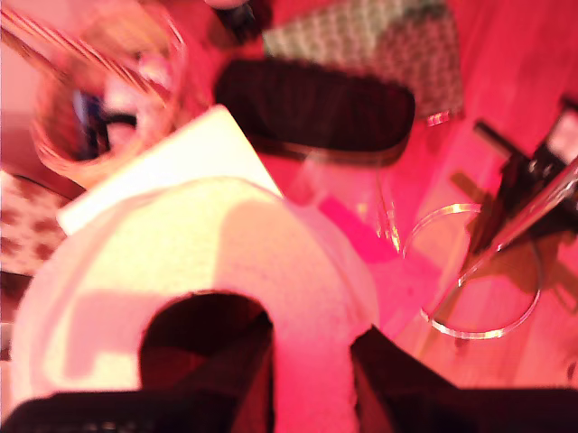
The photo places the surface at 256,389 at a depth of 9 cm.
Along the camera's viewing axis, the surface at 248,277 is 10 cm out.
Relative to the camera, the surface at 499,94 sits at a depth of 47 cm.
